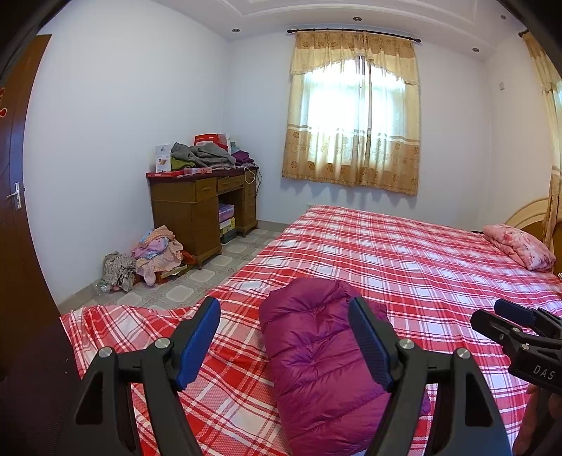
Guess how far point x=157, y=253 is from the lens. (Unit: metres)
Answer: 1.50 m.
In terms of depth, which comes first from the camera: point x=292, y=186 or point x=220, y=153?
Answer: Point x=220, y=153.
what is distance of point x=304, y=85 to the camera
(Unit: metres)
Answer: 1.93 m.
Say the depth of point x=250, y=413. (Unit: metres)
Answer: 0.25 m.
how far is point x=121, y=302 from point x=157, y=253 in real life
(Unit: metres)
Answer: 0.50 m.
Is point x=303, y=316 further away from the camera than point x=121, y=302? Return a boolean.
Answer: False
